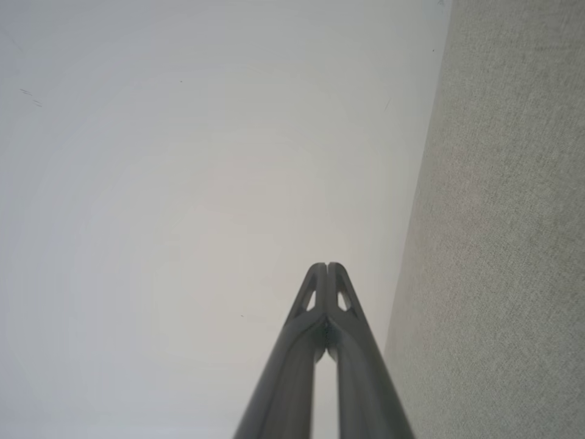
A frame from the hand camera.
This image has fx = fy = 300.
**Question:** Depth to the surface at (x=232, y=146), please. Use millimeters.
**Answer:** approx. 500 mm

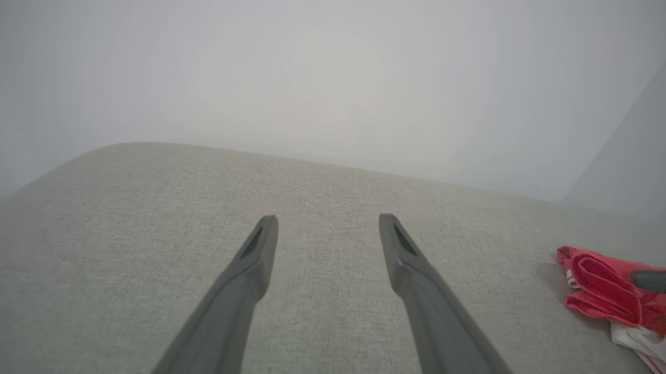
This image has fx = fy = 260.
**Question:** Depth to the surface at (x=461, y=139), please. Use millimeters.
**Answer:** approx. 572 mm

